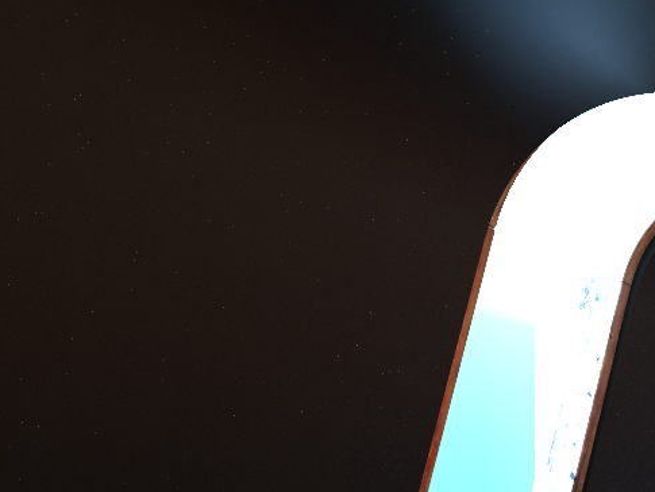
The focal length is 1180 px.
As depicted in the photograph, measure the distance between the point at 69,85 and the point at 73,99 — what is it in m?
0.03

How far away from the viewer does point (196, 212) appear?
113 inches

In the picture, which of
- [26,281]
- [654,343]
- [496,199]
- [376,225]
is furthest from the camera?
[654,343]

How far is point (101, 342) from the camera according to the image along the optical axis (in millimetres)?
2721

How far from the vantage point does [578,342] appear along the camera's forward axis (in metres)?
5.25

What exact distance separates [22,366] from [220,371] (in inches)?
25.3

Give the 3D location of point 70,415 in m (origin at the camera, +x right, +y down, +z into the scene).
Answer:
(-0.56, 0.37, 2.70)

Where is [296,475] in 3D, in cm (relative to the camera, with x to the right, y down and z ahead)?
(-9, 64, 344)

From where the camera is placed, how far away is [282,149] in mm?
3081

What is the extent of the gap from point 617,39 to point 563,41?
0.15 m

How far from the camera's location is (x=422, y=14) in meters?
3.08

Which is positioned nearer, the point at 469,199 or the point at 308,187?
the point at 308,187

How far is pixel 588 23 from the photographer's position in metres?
3.23

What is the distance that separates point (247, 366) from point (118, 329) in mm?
504

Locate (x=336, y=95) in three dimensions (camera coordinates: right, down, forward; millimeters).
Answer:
(25, -405, 3160)

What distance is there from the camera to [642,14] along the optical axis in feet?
10.3

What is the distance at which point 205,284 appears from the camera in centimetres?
296

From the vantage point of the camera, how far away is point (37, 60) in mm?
2398

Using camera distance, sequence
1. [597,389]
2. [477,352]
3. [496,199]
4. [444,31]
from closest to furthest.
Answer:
[444,31], [496,199], [597,389], [477,352]

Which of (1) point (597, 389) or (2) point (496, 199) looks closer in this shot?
(2) point (496, 199)

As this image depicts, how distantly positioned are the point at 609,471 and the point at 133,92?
3.53m

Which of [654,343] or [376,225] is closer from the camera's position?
[376,225]

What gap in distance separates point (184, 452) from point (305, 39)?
3.50 feet
